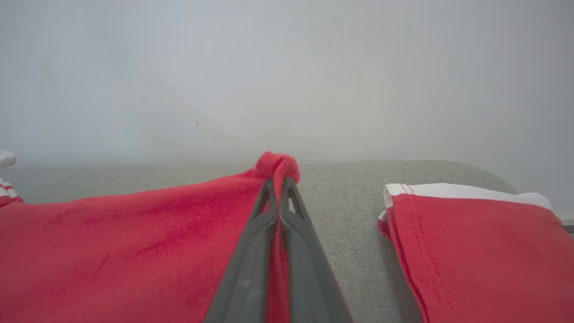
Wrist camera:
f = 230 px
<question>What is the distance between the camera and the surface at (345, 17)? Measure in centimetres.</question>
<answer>33.9 centimetres</answer>
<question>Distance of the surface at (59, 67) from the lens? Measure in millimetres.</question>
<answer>411 millimetres</answer>
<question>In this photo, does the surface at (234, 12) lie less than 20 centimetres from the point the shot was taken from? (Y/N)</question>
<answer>N</answer>
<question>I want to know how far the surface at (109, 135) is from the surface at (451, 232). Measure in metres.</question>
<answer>0.603 metres</answer>
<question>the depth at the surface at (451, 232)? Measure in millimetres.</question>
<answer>158 millimetres</answer>
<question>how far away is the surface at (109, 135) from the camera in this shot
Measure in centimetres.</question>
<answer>47.8 centimetres</answer>
